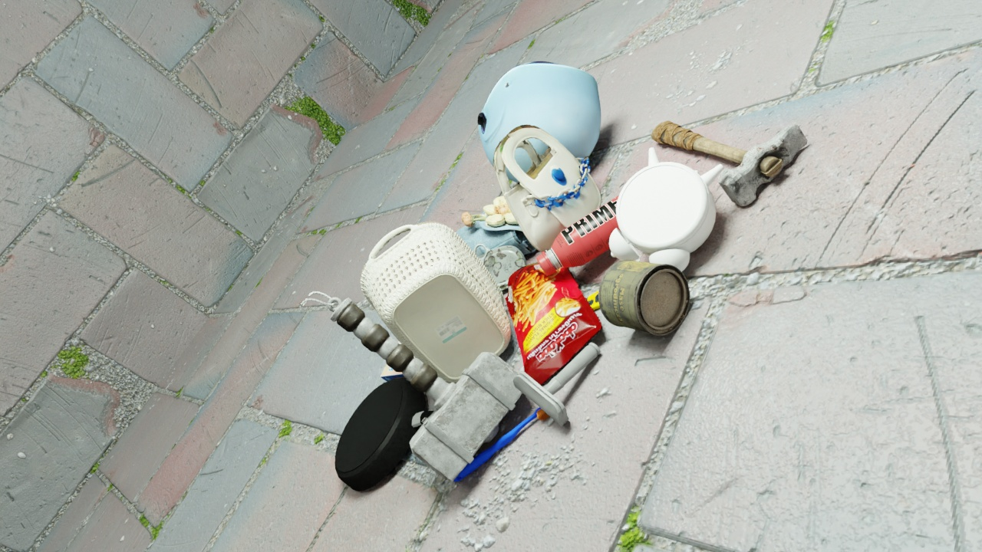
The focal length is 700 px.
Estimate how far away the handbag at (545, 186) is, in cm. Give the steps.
Edge pixels: (503, 138), (574, 223)
Actual span across the view ~ 18.2 cm
Apparent span = sqrt((574 - 503)**2 + (223 - 138)**2) = 111 px
Depth = focal length * actual span / apparent span = 700 * 18.2 / 111 = 114.8 cm
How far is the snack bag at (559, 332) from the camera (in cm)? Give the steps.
Edge pixels: (516, 270), (571, 360)
Actual span across the view ~ 15.9 cm
Apparent span = sqrt((571 - 516)**2 + (360 - 270)**2) = 105 px
Depth = focal length * actual span / apparent span = 700 * 15.9 / 105 = 106.0 cm
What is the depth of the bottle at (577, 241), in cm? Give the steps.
Edge pixels: (540, 267), (616, 219)
Actual span across the view ~ 13.7 cm
Apparent span = sqrt((616 - 540)**2 + (267 - 219)**2) = 90 px
Depth = focal length * actual span / apparent span = 700 * 13.7 / 90 = 106.6 cm
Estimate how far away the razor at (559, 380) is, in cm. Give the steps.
Edge pixels: (594, 343), (557, 424)
Actual span across the view ~ 11.9 cm
Apparent span = sqrt((594 - 557)**2 + (424 - 343)**2) = 89 px
Depth = focal length * actual span / apparent span = 700 * 11.9 / 89 = 93.6 cm
